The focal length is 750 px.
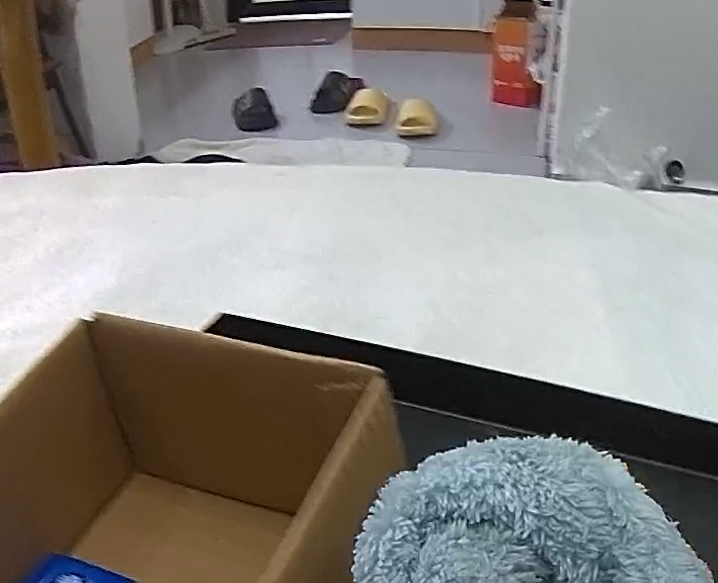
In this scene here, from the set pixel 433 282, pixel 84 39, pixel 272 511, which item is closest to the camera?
pixel 272 511

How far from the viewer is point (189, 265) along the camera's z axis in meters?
0.58

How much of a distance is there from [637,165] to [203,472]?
1.33 m

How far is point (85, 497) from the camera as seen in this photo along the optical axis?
338 mm

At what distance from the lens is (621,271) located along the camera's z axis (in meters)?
0.53

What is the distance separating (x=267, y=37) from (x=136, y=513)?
9.672 feet

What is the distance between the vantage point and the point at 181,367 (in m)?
0.32

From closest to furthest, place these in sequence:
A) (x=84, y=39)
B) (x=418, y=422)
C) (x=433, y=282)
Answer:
1. (x=418, y=422)
2. (x=433, y=282)
3. (x=84, y=39)

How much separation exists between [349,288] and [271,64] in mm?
2337

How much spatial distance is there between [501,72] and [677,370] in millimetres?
1830

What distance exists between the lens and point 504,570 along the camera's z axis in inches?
4.84

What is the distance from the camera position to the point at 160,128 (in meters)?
2.24

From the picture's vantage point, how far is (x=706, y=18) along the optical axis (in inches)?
52.50

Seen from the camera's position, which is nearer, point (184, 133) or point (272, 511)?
point (272, 511)

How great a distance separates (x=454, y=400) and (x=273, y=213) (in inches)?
12.05

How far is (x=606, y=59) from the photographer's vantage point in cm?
144.2

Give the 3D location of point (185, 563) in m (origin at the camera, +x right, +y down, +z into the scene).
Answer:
(-0.082, 0.117, 0.319)

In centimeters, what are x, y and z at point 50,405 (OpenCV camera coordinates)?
(-13.9, 4.4, 31.3)

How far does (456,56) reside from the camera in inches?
101.83

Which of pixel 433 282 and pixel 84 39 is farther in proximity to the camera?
pixel 84 39

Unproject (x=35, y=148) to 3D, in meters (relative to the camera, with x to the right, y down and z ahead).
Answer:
(-0.583, -0.269, 1.248)

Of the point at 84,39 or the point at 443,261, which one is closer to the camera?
the point at 443,261

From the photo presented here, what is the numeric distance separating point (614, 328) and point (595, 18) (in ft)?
3.75
